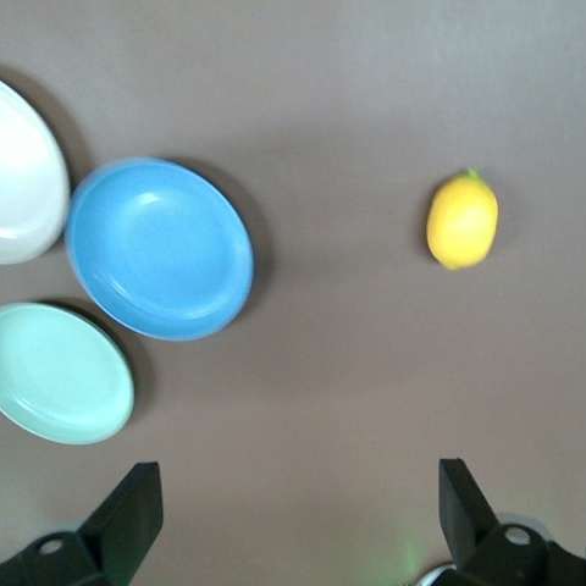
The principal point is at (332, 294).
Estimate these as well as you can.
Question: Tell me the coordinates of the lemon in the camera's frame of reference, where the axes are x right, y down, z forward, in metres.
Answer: (0.116, -0.074, 0.416)

